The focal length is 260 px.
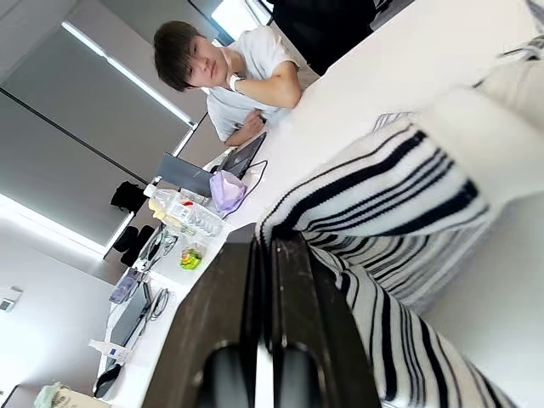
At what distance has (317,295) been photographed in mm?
60

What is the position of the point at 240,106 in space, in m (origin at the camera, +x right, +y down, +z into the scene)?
(-0.138, -0.468, 1.075)

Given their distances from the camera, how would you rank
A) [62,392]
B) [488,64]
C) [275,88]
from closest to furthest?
[488,64] < [62,392] < [275,88]

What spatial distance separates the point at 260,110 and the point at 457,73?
2.750 feet

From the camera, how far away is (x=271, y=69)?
0.874 metres

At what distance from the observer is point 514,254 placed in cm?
17.7

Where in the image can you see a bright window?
(231, 14)

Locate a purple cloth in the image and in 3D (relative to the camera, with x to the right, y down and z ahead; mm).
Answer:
(226, 189), at (-138, -86, 743)

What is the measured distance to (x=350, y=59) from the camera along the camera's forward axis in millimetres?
682

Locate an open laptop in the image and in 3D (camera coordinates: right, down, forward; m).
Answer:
[189, 174], at (-0.297, -0.154, 0.899)

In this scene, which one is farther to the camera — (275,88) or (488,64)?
(275,88)

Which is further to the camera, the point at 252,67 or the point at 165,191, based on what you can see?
the point at 252,67

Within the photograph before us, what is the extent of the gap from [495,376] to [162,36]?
1074mm

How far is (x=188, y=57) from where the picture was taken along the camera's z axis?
0.848m

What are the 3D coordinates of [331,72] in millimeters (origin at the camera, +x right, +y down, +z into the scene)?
(166, -427, 753)

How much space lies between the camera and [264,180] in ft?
2.248

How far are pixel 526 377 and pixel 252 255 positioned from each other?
0.184 metres

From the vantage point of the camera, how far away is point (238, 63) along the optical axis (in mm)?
934

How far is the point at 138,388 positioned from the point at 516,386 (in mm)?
683

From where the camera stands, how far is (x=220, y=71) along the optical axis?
0.909 m
